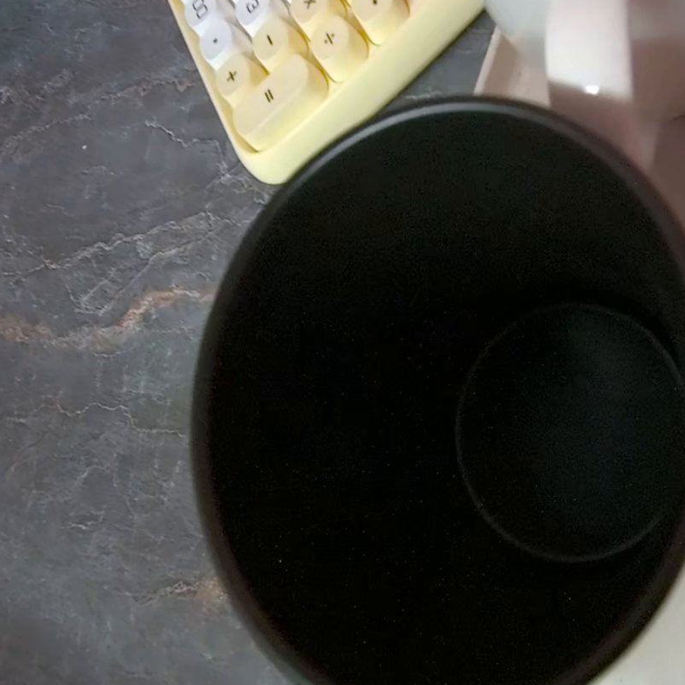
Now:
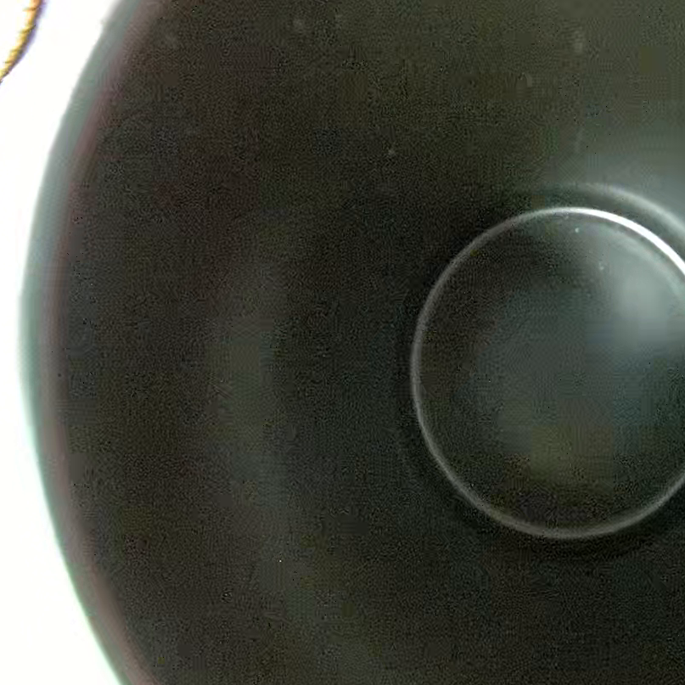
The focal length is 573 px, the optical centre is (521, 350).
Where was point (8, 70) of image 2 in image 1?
out of view
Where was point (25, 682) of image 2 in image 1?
out of view
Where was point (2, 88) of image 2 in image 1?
out of view
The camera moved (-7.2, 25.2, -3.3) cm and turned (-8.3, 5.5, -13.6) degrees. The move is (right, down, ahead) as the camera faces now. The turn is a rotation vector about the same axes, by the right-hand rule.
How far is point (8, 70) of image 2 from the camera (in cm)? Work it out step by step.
Same point in image 1: out of view, so can't triangulate
Depth by eye ≈ 24.5 cm
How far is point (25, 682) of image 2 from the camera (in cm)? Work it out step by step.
Same point in image 1: out of view, so can't triangulate
Depth by eye ≈ 21.7 cm
